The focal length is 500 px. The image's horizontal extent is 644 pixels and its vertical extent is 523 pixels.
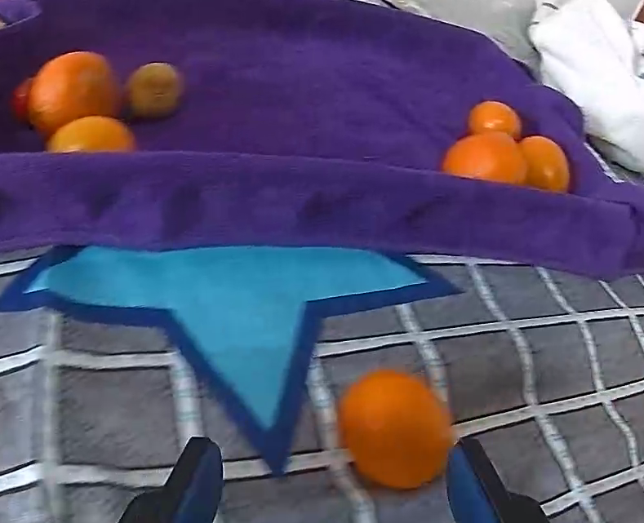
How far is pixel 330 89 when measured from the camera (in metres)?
0.28

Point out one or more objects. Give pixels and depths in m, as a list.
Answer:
- loose orange (397, 429): 0.129 m
- purple towel (262, 107): 0.252 m

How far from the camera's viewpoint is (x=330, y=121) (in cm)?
25.8

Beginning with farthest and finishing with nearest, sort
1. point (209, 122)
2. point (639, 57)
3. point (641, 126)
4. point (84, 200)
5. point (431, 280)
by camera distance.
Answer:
point (639, 57) > point (641, 126) > point (209, 122) > point (431, 280) > point (84, 200)

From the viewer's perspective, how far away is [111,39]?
0.27 meters

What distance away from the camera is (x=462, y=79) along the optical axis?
13.69 inches

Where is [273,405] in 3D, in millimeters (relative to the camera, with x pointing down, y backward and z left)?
(44, -149, 15)

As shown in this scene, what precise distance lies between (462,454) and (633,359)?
0.16 metres

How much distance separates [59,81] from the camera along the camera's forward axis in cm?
17.3

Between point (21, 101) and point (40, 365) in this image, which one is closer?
point (40, 365)

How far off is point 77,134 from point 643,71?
42.8cm

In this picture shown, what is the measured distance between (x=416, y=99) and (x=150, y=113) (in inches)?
6.58

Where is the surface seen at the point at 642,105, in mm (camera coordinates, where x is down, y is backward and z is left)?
(-128, -318, -244)

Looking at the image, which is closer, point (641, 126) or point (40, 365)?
point (40, 365)

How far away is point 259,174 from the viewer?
0.556ft

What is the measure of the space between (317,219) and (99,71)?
0.11 m

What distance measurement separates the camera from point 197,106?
0.779 feet

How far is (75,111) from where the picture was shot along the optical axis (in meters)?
0.18
